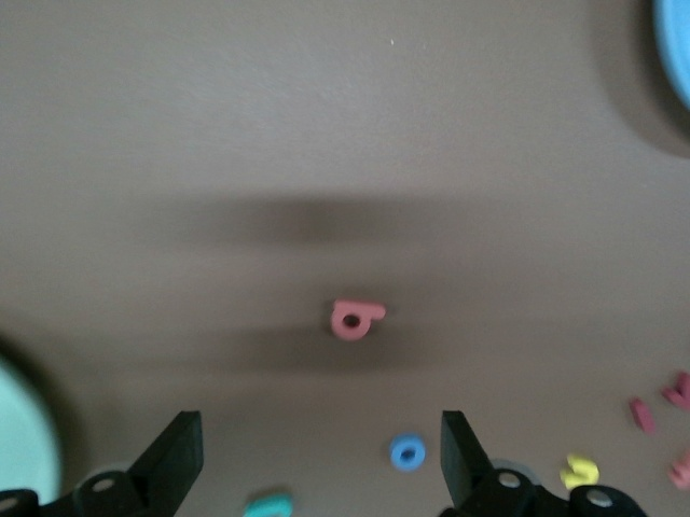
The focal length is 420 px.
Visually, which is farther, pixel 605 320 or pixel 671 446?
pixel 671 446

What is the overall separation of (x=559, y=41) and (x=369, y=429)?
276 millimetres

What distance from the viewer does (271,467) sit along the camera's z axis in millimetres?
296

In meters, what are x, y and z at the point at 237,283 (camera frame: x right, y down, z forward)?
(-0.069, 0.013, 0.260)

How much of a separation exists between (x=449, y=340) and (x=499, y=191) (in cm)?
10.4

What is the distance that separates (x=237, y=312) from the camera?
26.4cm

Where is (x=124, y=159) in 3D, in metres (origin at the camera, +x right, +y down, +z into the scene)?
(-0.127, -0.059, 0.235)

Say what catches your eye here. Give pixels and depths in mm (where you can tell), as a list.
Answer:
- green plate [18, 443]: 262 mm
- blue plate [677, 49]

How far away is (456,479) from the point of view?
0.413 feet

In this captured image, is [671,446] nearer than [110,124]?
No

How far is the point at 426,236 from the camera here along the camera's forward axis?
0.26m

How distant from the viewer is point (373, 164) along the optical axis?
0.819 ft

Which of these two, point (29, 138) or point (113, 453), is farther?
point (113, 453)

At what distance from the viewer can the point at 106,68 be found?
8.76 inches

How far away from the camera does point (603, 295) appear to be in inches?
11.35

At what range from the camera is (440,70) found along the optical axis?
9.45 inches

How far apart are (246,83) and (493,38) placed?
14.3 cm

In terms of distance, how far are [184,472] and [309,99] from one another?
0.19 m
